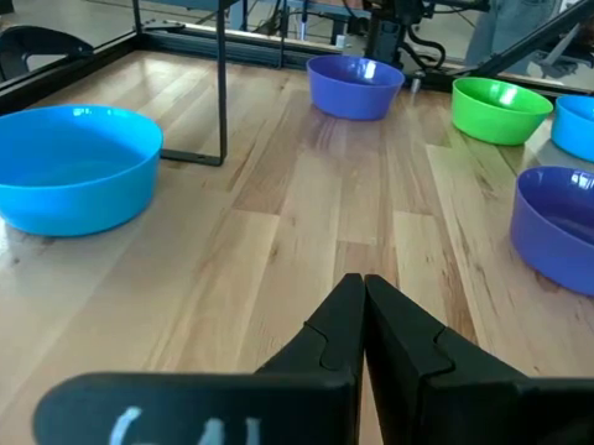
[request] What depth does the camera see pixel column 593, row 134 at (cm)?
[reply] Looks like 41.5 centimeters.
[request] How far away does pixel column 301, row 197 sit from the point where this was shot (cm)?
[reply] The camera is 33.2 centimeters from pixel column 301, row 197.
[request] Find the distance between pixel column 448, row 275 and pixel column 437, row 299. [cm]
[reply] Around 2.8 centimeters.
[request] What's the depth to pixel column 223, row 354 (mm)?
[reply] The camera is 205 millimeters from pixel column 223, row 354.
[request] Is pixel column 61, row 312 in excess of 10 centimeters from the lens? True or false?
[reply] True
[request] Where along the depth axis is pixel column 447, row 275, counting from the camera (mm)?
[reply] It's roughly 268 millimeters from the lens.
